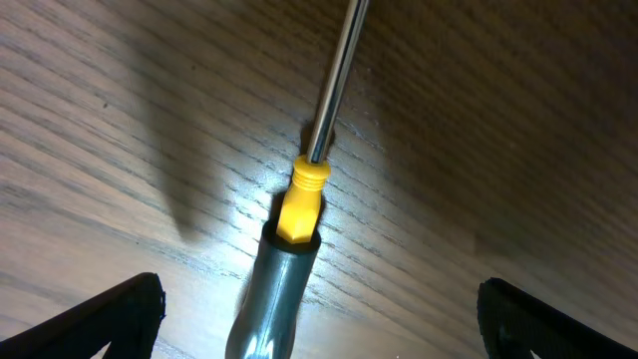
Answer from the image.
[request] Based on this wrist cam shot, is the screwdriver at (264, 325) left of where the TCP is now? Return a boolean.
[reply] True
